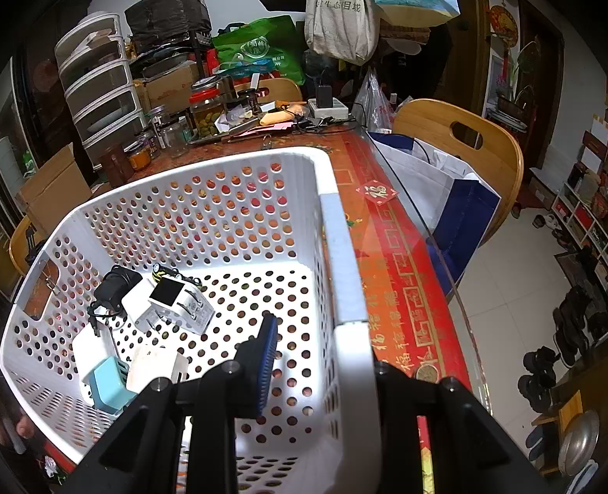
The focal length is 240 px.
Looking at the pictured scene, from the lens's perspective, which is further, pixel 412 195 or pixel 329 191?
pixel 412 195

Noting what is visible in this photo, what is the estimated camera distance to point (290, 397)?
5.96 inches

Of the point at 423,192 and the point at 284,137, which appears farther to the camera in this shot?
the point at 284,137

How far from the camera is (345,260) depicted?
0.292 feet

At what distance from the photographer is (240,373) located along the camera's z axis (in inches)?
3.00

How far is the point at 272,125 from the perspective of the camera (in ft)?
1.79

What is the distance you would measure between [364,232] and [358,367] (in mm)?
232

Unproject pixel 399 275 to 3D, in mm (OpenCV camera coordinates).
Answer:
(100, 29, 234)

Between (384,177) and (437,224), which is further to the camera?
(437,224)

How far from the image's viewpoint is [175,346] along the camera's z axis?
0.605 feet

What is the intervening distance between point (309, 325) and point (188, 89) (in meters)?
1.11

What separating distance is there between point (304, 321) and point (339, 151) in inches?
14.56

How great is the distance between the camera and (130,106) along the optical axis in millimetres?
508

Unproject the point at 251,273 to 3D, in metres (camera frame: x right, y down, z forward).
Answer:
(-0.054, 0.026, 0.238)

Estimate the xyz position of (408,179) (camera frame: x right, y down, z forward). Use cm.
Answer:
(21.9, -14.4, 45.4)

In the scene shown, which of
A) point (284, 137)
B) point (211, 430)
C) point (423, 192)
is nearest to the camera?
point (211, 430)

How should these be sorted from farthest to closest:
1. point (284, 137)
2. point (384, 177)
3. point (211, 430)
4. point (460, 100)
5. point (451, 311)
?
point (460, 100)
point (284, 137)
point (384, 177)
point (451, 311)
point (211, 430)

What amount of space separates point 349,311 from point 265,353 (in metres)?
0.04

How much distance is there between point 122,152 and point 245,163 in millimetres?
596

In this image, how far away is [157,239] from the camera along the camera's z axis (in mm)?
221

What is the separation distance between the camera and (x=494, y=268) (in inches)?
43.36

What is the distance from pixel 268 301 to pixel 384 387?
0.16 m

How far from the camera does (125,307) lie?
7.44 inches
